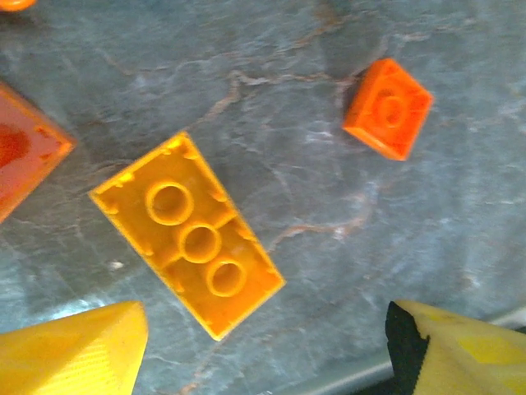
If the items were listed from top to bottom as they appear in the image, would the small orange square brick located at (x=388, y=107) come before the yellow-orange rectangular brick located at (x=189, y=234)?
yes
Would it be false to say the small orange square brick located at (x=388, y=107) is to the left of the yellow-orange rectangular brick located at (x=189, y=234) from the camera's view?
yes
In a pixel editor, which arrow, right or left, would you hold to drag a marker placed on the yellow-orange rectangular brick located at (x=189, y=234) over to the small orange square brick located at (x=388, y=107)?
right
